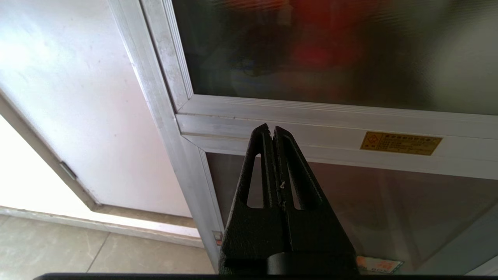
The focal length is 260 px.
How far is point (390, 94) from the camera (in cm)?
30.1
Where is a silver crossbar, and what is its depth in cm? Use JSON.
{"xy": [311, 124], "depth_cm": 33.6}
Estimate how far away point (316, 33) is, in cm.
27.0
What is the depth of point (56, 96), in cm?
70.1
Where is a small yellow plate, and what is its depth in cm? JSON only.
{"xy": [400, 142], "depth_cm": 32.8}
